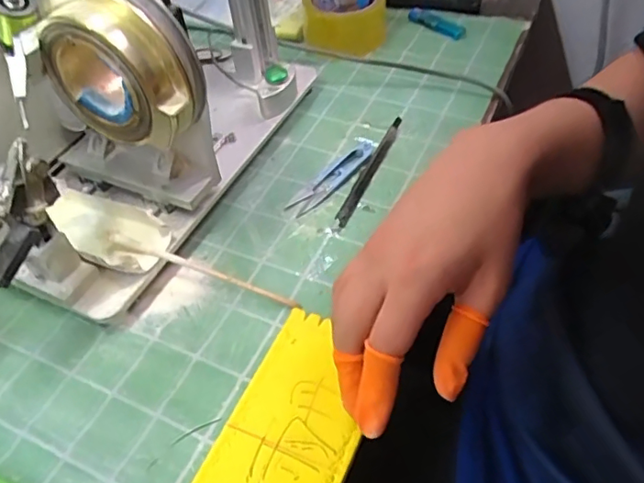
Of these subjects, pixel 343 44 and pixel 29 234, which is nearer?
pixel 29 234

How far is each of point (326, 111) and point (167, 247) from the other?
0.237m

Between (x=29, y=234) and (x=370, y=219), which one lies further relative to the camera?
(x=370, y=219)

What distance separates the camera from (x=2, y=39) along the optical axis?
0.374 m

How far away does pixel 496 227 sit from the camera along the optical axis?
0.298m

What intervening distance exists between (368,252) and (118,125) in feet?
0.679

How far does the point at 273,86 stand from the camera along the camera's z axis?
53.3 centimetres

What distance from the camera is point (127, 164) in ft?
1.551

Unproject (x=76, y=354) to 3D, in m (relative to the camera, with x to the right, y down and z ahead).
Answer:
(-0.181, 0.083, 0.408)

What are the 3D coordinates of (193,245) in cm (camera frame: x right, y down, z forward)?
(-11.0, 0.4, 47.0)

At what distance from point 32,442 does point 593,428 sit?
0.367 metres

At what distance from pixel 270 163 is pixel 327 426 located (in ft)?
0.891

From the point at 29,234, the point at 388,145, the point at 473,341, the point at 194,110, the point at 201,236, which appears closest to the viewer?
the point at 473,341

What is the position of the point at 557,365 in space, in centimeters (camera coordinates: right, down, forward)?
(16.2, 8.6, 38.1)

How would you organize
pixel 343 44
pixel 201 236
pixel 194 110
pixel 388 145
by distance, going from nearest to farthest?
pixel 194 110 < pixel 201 236 < pixel 388 145 < pixel 343 44

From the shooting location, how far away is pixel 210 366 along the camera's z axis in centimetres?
39.2

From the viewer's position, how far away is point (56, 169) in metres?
0.493

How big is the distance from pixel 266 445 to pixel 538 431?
0.185m

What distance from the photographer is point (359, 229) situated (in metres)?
0.474

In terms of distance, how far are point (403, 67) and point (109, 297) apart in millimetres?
398

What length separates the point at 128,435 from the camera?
0.361 meters

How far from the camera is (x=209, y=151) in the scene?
17.63 inches
